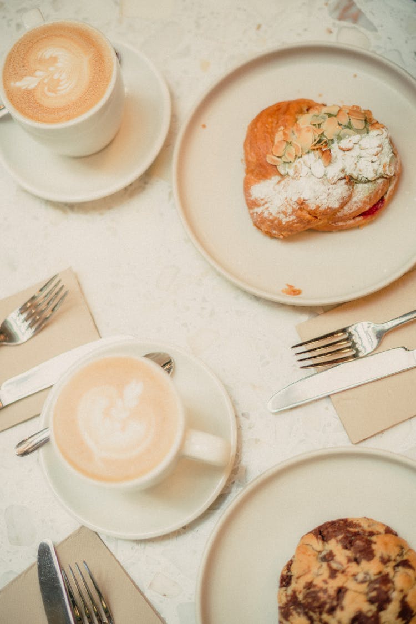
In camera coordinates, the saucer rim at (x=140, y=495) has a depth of 559 millimeters.
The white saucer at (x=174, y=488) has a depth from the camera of 560 millimeters.
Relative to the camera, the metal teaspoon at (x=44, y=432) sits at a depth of 553 millimeters.
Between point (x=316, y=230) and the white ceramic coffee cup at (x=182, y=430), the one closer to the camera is the white ceramic coffee cup at (x=182, y=430).
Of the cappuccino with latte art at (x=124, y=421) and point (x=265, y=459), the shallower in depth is the cappuccino with latte art at (x=124, y=421).
